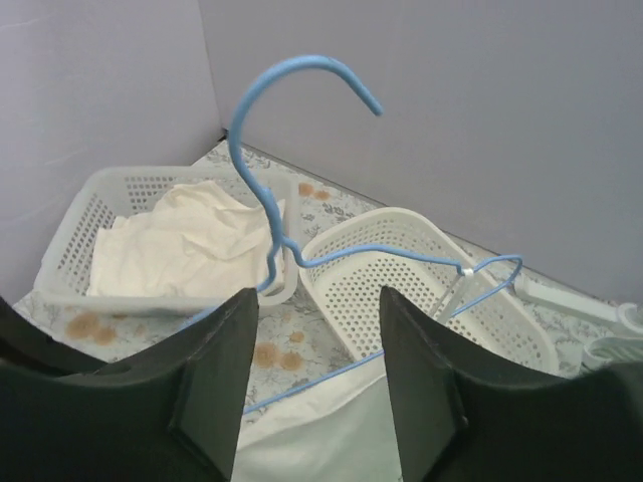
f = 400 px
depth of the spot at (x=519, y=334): 0.555 m
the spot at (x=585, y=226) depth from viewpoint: 0.618 m
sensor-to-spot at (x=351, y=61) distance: 0.642 m
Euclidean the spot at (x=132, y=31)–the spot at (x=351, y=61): 0.355 m
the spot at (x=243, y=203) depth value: 0.693 m
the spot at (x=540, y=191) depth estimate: 0.620 m
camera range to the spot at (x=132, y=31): 0.626 m
